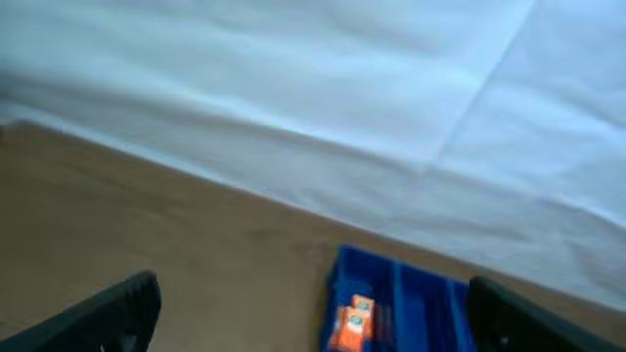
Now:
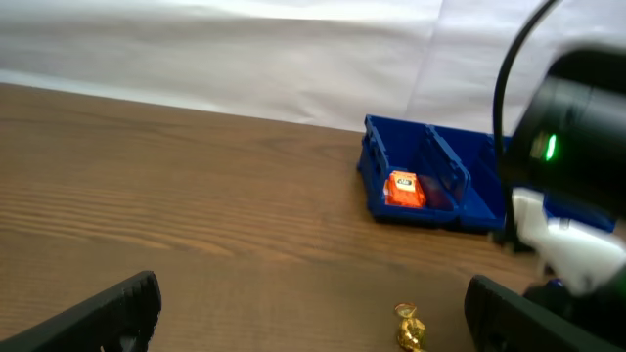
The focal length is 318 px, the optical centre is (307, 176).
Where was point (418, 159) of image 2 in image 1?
[380, 289]
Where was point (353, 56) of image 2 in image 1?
[351, 171]
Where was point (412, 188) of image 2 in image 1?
[360, 329]
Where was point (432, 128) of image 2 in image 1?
[397, 268]
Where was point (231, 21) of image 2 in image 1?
[245, 124]
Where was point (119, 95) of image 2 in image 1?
[140, 155]
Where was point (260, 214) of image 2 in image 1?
[228, 333]
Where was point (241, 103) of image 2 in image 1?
[244, 182]
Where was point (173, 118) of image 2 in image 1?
[181, 192]
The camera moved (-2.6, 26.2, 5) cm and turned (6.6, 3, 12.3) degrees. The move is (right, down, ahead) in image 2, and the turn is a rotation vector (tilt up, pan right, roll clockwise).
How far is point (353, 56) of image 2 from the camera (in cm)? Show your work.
In image 1: (351, 171)
Lens distortion: small
Without the rotation = (351, 171) rotated by (-6.6, -3, -12.3) degrees = (336, 200)
Disparity in y = 200 - 56 = 144 px
Pixels from centre = 200 - 176 = 24 px
Depth = (focal length * move down - pixels from centre * move ahead) / disparity = (318 * 26.2 - 24 * 5) / 144 = (8331.6 - 120) / 144 = 8211.6 / 144 = 57.0 cm
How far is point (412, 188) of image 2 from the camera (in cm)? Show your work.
In image 1: (360, 329)
Lens distortion: small
Without the rotation = (360, 329) rotated by (-6.6, -3, -12.3) degrees = (383, 361)
Disparity in y = 361 - 188 = 173 px
Pixels from centre = 361 - 176 = 185 px
Depth = (focal length * move down - pixels from centre * move ahead) / disparity = (318 * 26.2 - 185 * 5) / 173 = (8331.6 - 925) / 173 = 7406.6 / 173 = 42.8 cm
